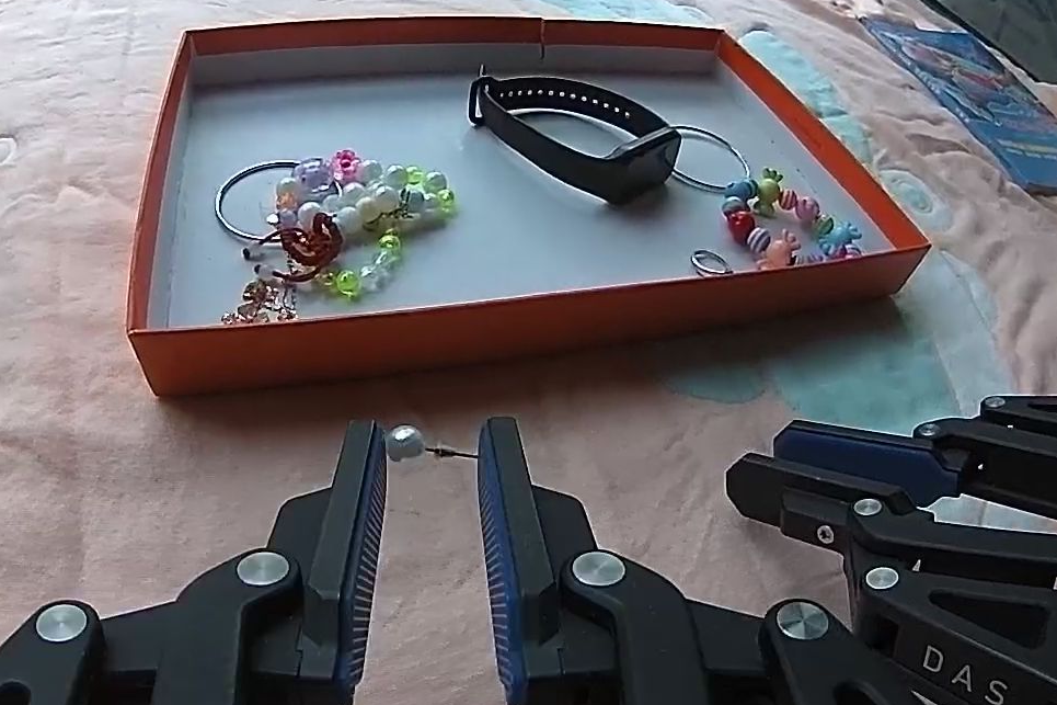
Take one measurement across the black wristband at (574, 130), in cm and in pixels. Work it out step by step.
Actual size: about 9.5 cm
Opposite edges: (473, 82), (669, 175)
Size in the image = sqrt((669 - 473)^2 + (175 - 82)^2) = 217 px
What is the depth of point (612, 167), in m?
0.256
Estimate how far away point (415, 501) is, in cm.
17.2
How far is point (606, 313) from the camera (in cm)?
20.0
